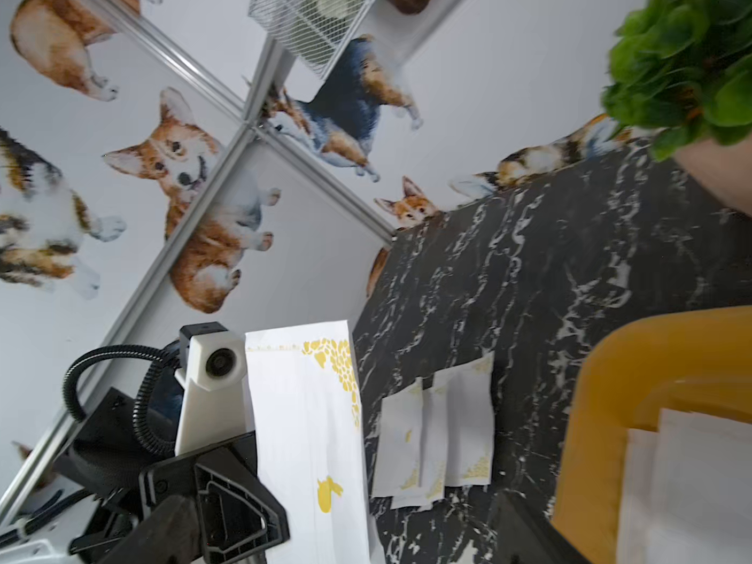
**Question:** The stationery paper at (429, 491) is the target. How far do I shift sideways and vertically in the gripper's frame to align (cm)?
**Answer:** Right by 9.3 cm, down by 26.6 cm

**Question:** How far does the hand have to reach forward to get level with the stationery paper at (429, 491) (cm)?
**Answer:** 21.4 cm

